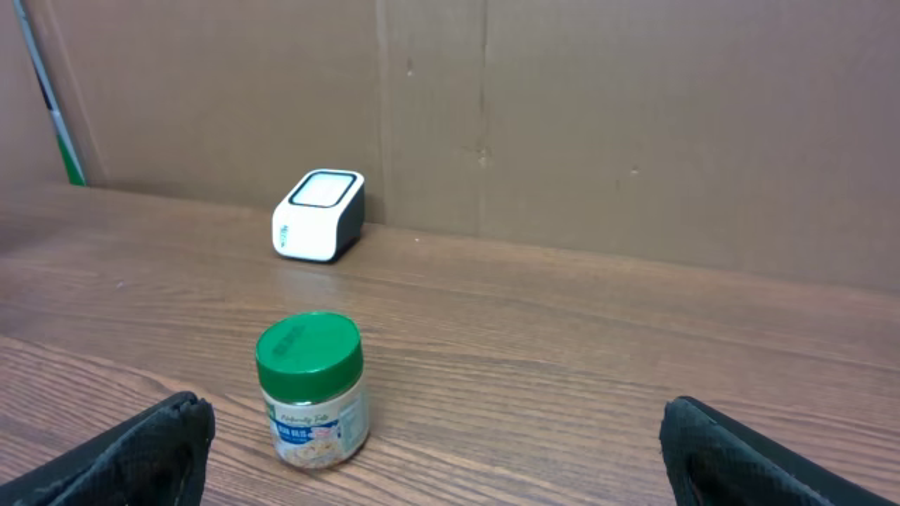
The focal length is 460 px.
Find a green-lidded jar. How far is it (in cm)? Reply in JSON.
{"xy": [311, 367], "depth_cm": 26.9}
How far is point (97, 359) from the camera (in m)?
0.405
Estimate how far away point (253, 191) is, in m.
0.774
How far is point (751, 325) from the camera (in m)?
0.458
